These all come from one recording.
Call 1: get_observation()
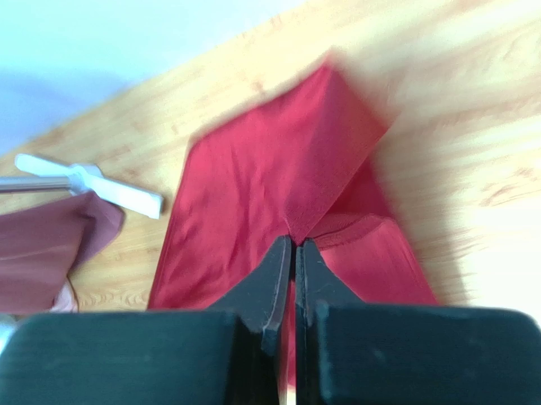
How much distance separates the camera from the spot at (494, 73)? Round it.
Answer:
0.33 m
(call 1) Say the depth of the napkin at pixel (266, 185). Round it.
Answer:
0.45 m
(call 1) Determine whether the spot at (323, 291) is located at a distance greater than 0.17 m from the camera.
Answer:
Nope
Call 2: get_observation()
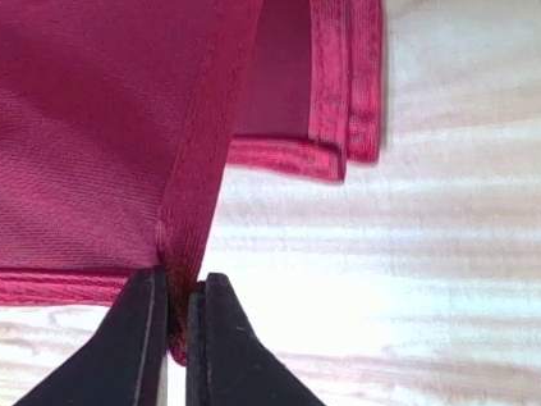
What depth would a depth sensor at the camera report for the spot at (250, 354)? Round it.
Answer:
0.10 m
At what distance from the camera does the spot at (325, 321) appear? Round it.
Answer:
0.25 m
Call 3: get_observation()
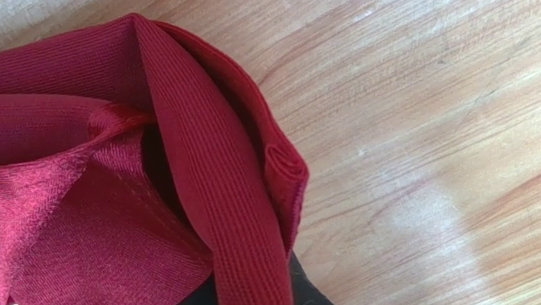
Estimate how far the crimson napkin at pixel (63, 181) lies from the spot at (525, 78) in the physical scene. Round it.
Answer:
0.13 m
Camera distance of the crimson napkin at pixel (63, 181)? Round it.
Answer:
0.13 m
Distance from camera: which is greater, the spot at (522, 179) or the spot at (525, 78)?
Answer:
The spot at (522, 179)
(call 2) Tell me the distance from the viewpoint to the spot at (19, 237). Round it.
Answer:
0.17 m
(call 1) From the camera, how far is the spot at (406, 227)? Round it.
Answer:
0.38 m
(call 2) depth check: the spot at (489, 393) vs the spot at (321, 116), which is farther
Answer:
The spot at (489, 393)
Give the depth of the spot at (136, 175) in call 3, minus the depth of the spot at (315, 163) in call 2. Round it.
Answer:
-0.08 m
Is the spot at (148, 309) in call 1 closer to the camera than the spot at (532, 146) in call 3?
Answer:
Nope
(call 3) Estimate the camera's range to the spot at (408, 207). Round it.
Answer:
0.18 m
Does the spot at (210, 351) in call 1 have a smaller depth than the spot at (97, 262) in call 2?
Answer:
Yep
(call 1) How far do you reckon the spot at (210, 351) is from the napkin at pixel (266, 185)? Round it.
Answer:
0.42 m
